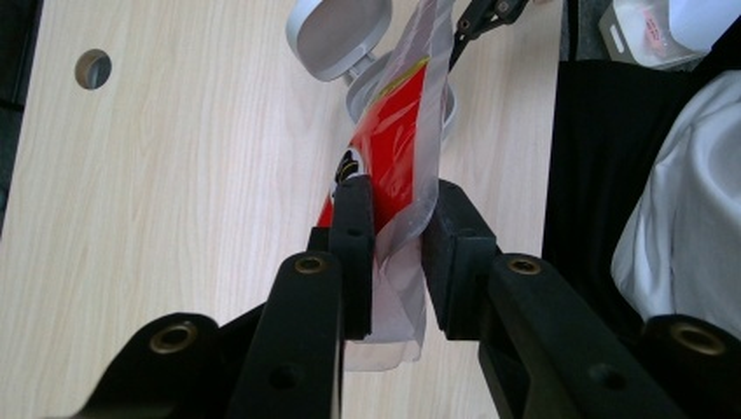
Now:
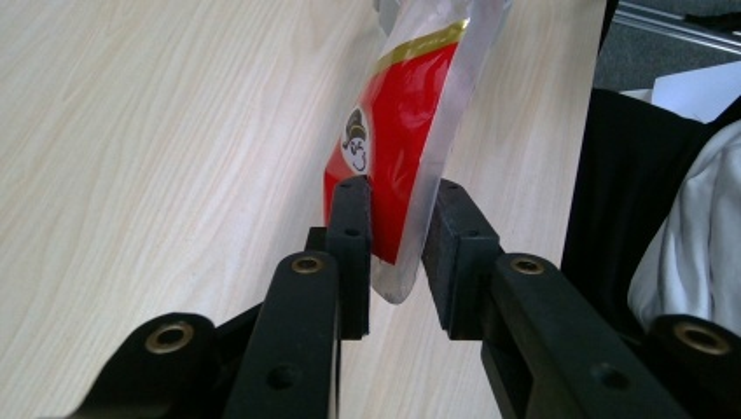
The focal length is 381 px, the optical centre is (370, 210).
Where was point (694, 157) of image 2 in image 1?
[665, 135]
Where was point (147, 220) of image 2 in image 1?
[226, 303]
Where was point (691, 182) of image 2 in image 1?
[659, 166]
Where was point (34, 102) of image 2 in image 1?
[115, 227]
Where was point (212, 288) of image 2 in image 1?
hidden
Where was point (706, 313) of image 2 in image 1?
[667, 293]
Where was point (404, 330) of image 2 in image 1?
[427, 348]
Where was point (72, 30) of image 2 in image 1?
[116, 158]
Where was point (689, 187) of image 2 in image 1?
[657, 172]
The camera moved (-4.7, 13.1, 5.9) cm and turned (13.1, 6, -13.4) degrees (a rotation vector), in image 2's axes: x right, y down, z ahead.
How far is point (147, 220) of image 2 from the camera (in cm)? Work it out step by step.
Same point in image 1: (226, 303)
Lens distortion: small
Without the rotation = (226, 303) rotated by (-13.1, -6, 13.4) degrees = (133, 362)
Disparity in y = 362 − 220 = 142 px
Pixels from centre = 362 − 210 = 152 px
Depth = (focal length × move down − pixels from centre × move ahead) ÷ disparity = (381 × 13.1 − 152 × 5.9) ÷ 142 = (4991.1 − 896.8) ÷ 142 = 4094.3 ÷ 142 = 28.8 cm
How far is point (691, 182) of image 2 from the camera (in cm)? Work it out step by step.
Same point in image 1: (659, 166)
Lens distortion: small
Without the rotation = (659, 166) rotated by (-13.1, -6, 13.4) degrees = (598, 313)
Disparity in y = 313 − 182 = 131 px
Pixels from centre = 313 − 210 = 103 px
Depth = (focal length × move down − pixels from centre × move ahead) ÷ disparity = (381 × 13.1 − 103 × 5.9) ÷ 131 = (4991.1 − 607.7) ÷ 131 = 4383.4 ÷ 131 = 33.5 cm
